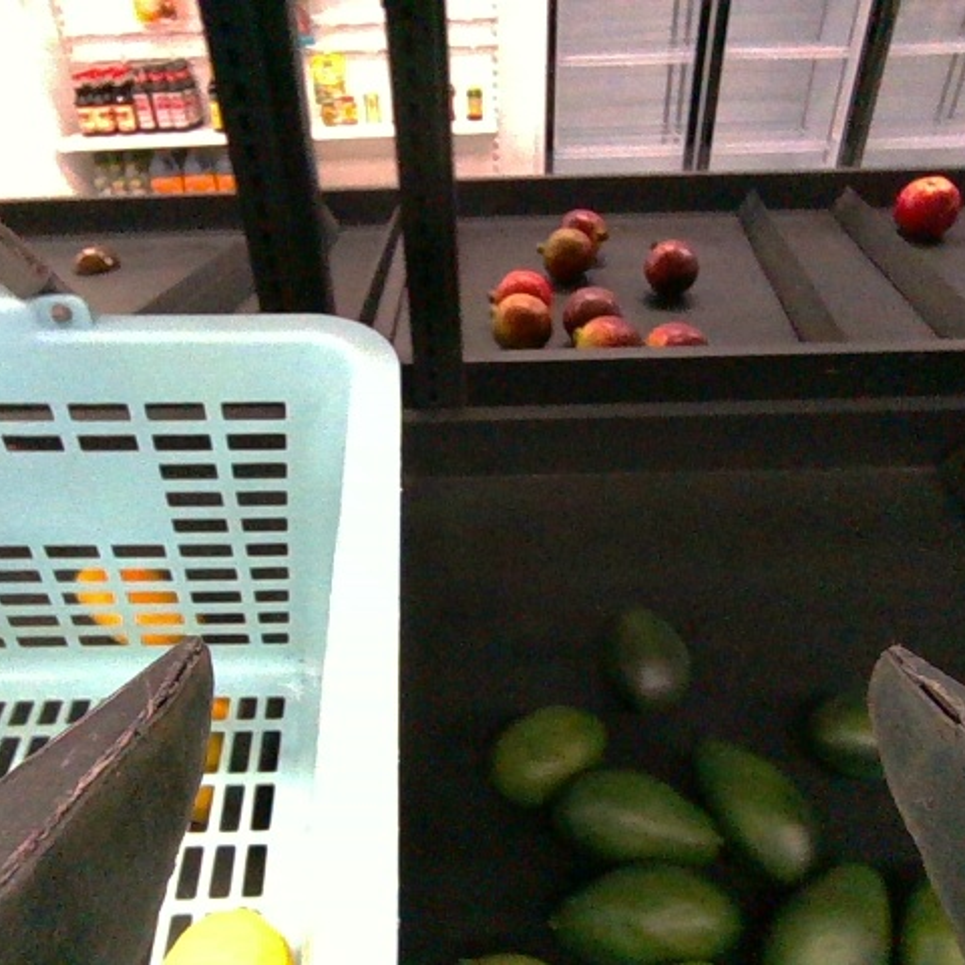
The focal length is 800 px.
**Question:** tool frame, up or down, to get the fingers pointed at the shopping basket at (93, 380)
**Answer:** down

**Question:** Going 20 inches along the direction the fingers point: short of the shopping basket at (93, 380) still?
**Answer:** no

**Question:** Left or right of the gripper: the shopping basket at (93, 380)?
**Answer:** left

